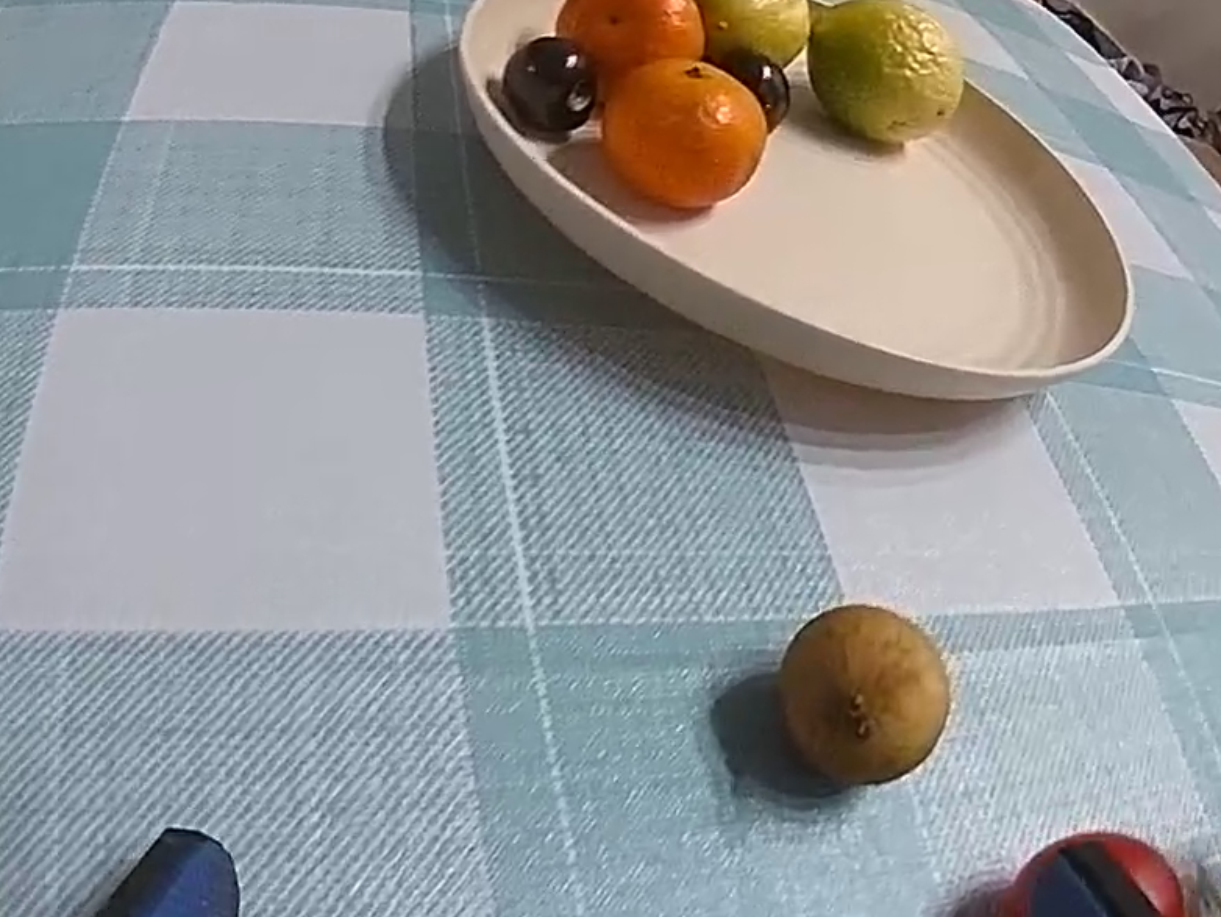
For the teal-and-white checked cloth at (53, 405) versus the small yellow-brown fruit at (861, 674) in the camera frame, the vertical direction is up.
The horizontal direction the small yellow-brown fruit at (861, 674) must move in the image to reach the teal-and-white checked cloth at (53, 405) is left.
Vertical direction of the teal-and-white checked cloth at (53, 405) from the plate at (956, 264) in the frame: down
